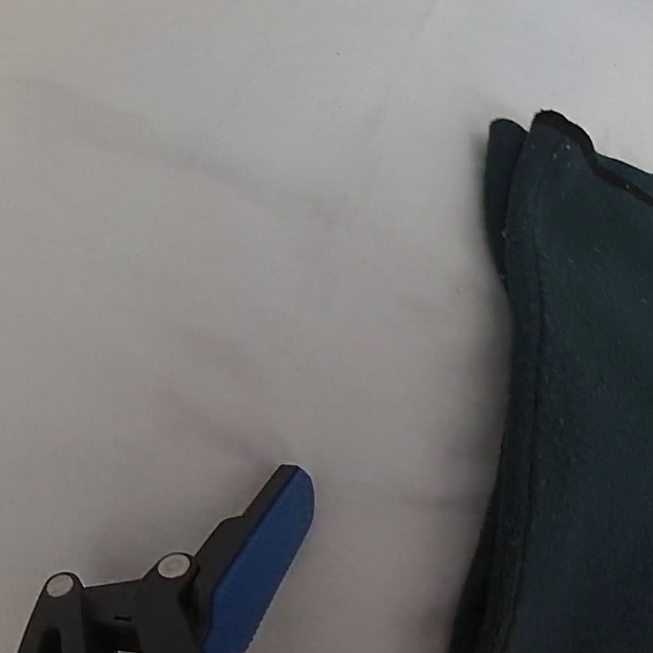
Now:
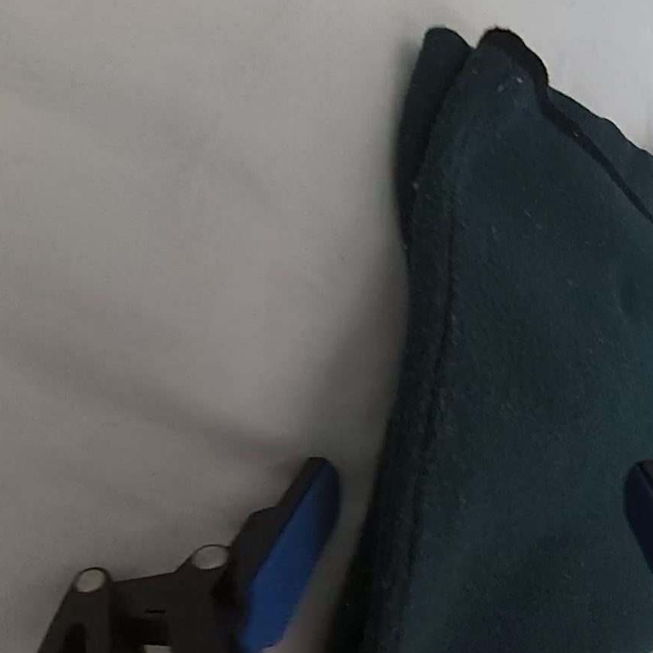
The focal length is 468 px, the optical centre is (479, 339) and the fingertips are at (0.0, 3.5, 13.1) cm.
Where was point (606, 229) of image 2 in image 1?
out of view
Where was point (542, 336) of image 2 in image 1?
[629, 342]
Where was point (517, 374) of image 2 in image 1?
[612, 370]
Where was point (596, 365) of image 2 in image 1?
out of view
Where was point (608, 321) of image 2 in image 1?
out of view
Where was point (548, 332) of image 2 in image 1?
[633, 340]
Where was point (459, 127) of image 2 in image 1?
[529, 190]
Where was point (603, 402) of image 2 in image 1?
out of view
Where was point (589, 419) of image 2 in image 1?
out of view
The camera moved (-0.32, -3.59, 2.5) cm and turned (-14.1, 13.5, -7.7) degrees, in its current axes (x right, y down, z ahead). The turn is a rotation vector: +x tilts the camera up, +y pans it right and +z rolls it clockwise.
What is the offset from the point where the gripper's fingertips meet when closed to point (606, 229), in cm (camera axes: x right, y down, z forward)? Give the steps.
Match in image 1: out of view, so can't triangulate
Estimated depth ~ 18.2 cm
Right of the camera ~ 5.2 cm
Down from the camera ~ -4.5 cm
Offset = (right, down, depth) - fingertips = (5.2, -4.5, 18.2) - (0.0, 3.5, 13.1) = (5.2, -8.0, 5.1) cm
Between the fingers? no
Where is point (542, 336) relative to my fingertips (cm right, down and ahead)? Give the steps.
Match in image 1: (629, 342)
Lens distortion: small
Corrected for the turn = (629, 342) rotated by (14.1, -13.5, 7.7) degrees = (522, 240)
Parallax in y = 240 - 336 = -96 px
Pixels from centre = 240 - 339 = -99 px
Depth = (focal length * move down - pixels from centre * move ahead) / parallax = (468 * (-3.59) - (-99) * 2.5) / (-96) = (-1680.12 - (-247.5)) / (-96) = -1432.62 / (-96) = 14.9 cm
Right of the camera = (x - centre x) * depth / focal length = (542 - 479) * 14.9 / 468 = 2.0 cm
Down from the camera = (y - centre y) * depth / focal length = (336 - 339) * 14.9 / 468 = -0.1 cm
Offset = (right, down, depth) - fingertips = (2.0, -0.1, 14.9) - (0.0, 3.5, 13.1) = (2.0, -3.6, 1.8) cm
Between the fingers? no
